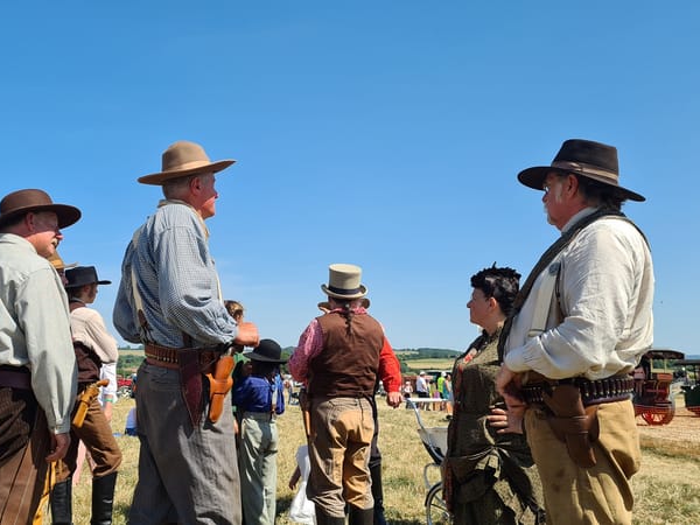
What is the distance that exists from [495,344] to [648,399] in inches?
705

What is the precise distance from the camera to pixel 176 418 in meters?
2.91

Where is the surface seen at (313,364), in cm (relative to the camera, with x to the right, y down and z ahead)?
(-31, 87, 543)

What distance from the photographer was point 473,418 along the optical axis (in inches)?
168

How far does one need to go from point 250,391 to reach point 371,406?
1096mm

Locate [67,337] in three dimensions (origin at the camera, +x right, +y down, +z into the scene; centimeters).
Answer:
(-141, 38, 312)

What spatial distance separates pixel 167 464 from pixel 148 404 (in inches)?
11.7

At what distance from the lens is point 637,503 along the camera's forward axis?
7.45 meters

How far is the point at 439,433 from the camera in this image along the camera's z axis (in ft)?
17.6

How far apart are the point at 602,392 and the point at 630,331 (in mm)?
290

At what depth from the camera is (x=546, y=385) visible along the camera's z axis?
2.74m

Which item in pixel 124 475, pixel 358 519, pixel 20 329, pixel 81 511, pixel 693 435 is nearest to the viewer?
pixel 20 329

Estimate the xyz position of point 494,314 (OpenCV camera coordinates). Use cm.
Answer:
(102, 37, 463)

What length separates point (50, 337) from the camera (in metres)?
3.01

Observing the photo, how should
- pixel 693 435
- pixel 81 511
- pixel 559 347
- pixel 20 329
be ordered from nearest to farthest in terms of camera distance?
pixel 559 347, pixel 20 329, pixel 81 511, pixel 693 435

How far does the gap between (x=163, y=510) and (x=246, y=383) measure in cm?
279

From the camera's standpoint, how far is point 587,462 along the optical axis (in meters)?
2.58

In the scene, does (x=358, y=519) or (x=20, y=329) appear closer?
(x=20, y=329)

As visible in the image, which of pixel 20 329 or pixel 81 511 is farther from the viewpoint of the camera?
pixel 81 511

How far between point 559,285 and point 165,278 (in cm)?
174

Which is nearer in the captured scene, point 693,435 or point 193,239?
point 193,239

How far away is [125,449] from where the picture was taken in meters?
10.4

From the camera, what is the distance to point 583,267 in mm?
2632
